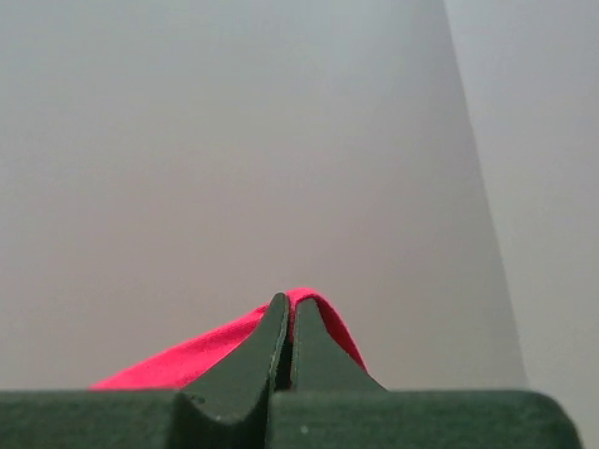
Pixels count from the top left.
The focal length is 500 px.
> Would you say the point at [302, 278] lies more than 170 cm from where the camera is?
nope
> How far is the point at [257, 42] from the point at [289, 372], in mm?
664 mm
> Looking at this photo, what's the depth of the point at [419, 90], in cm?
72.6 cm
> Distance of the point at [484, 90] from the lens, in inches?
27.7 in
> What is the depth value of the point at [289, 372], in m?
0.091 m
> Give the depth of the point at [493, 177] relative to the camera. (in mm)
746 mm
